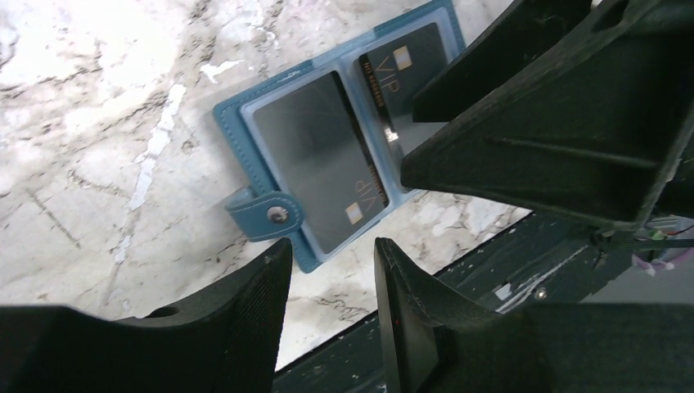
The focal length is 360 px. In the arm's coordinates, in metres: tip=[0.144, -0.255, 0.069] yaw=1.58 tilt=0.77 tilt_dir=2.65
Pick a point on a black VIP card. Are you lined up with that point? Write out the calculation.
Black VIP card: pixel (307, 124)
Where the gripper would land, going straight down: (301, 220)
Error right in the picture ≈ 0.005 m
Error up in the picture ≈ 0.049 m
Picture right, in the arm's axes = (cos(yaw), sin(yaw)) = (cos(1.58), sin(1.58)) = (-0.009, 1.000)
Picture up, in the arm's axes = (-sin(yaw), cos(yaw)) = (-1.000, -0.009)
Move = error right * picture right + error up * picture up = 0.005 * (-0.009, 1.000) + 0.049 * (-1.000, -0.009) = (-0.049, 0.005) m
Goal = tip + move = (0.144, -0.255) + (-0.049, 0.005) = (0.095, -0.250) m
Distance to move = sqrt((-0.049)^2 + 0.005^2) = 0.049 m
Lined up (within 0.02 m)? 0.049 >= 0.02, so no
